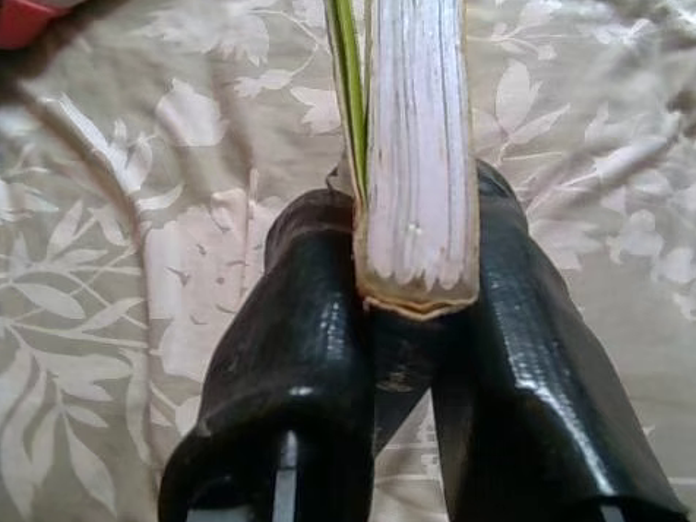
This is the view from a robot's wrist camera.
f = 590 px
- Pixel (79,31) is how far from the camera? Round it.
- About 42 centimetres.
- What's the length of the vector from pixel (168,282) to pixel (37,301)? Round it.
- About 8 centimetres.
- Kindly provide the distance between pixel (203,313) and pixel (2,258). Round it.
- About 14 centimetres.
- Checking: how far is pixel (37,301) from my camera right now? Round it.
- About 36 centimetres.
